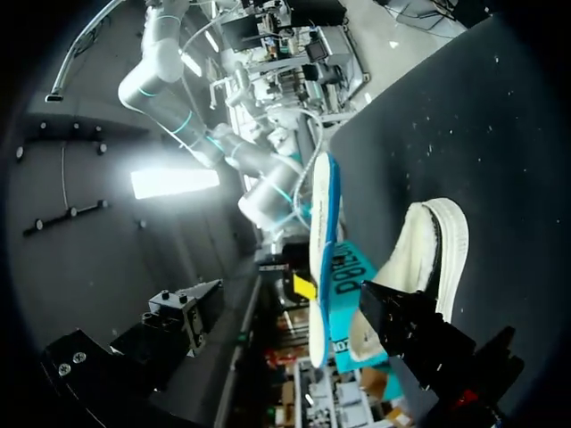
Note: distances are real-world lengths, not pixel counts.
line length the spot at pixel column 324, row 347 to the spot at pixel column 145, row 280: 2.822 metres.
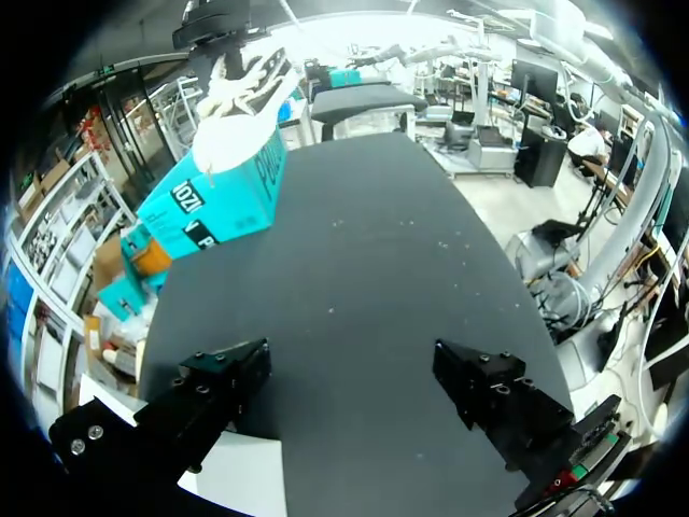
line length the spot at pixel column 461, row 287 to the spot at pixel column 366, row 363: 0.164 metres.
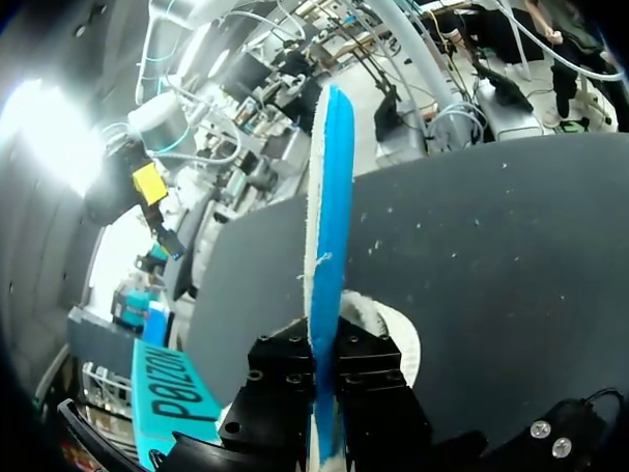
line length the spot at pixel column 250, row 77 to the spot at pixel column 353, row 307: 2.252 metres.
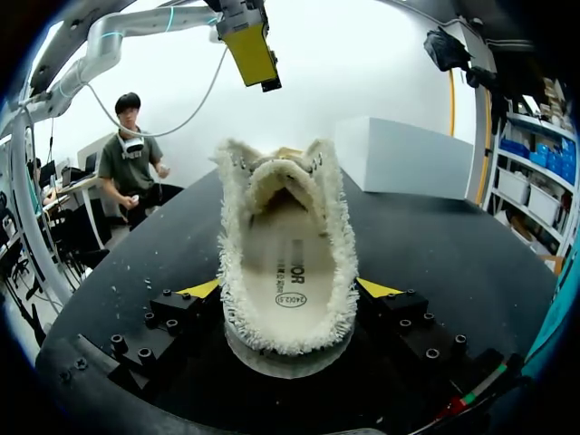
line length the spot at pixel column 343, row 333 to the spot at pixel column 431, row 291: 0.111 metres.
